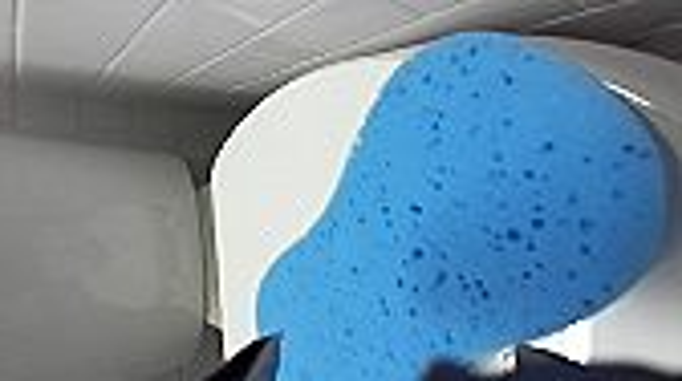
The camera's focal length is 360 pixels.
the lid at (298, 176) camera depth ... 322 mm
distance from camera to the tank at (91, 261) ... 430 mm
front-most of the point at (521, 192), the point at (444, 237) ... the point at (521, 192)
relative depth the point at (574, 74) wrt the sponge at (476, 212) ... -24 mm
